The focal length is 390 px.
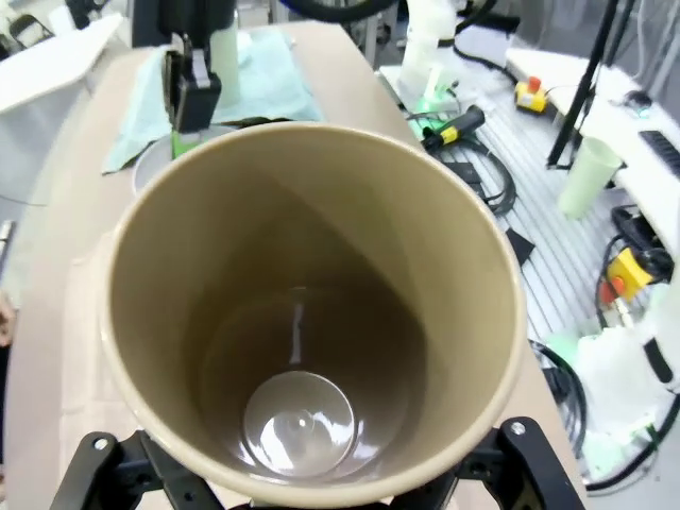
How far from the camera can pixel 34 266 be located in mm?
420

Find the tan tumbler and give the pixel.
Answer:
(309,308)

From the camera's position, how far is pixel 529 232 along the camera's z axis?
658 mm

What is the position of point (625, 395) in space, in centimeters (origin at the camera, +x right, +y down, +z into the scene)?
(37.2, 16.8, 36.8)

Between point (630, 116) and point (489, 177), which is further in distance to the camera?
point (630, 116)

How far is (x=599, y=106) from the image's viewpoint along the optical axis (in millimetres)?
863

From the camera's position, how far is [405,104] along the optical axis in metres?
0.88

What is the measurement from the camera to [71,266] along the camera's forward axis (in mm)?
421

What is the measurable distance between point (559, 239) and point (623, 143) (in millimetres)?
435

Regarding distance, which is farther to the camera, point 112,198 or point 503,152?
point 503,152

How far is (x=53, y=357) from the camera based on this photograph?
0.35m

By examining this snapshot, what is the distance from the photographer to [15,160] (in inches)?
61.56

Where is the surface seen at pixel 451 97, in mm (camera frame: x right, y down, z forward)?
(289, -403, 850)

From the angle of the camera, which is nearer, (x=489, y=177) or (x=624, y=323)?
(x=624, y=323)

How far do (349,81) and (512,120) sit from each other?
18.95 inches

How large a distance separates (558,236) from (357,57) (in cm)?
54.6

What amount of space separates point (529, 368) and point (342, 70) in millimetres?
623

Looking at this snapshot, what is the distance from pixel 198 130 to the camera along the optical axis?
0.28 metres
